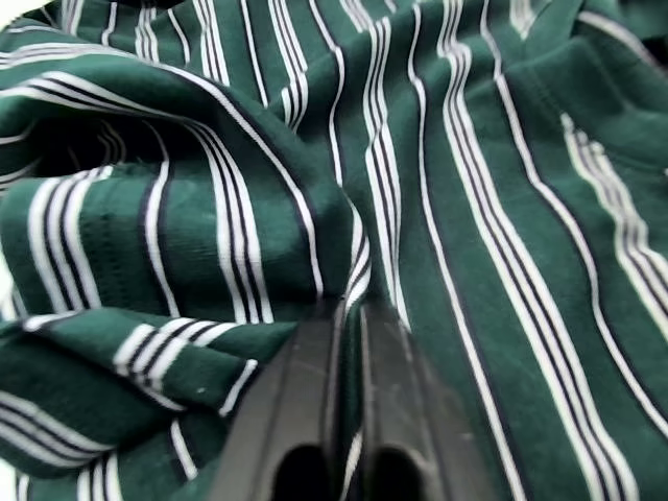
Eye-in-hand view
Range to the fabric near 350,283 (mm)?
86 millimeters or so.

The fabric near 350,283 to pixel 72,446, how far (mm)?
Estimated: 73 millimeters.

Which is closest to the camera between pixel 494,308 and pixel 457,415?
It looks like pixel 457,415 is nearer.

